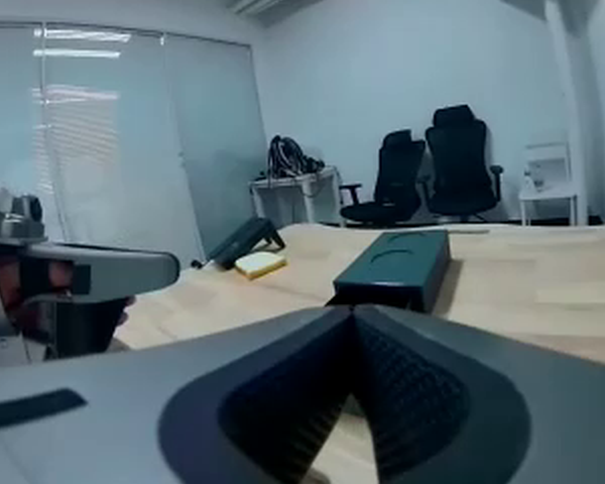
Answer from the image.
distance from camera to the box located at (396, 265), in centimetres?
51.3 centimetres, roughly.
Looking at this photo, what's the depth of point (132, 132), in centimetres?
Depth: 248.1 centimetres.
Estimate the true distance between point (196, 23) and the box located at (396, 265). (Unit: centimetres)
340.8 centimetres or so.
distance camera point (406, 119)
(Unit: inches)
Looks like 99.4 inches.
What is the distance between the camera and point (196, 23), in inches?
That's 104.3 inches.
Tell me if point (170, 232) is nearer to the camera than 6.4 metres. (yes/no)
yes
